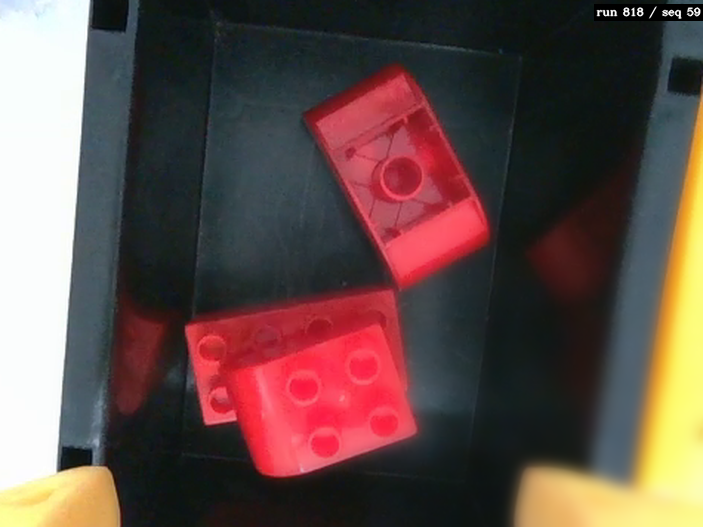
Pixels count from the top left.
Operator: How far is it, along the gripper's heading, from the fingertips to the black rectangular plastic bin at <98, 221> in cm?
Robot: 3.9cm.
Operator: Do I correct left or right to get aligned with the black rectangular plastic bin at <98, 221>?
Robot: Left.
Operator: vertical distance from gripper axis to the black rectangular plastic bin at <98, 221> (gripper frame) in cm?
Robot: 3.3cm up.
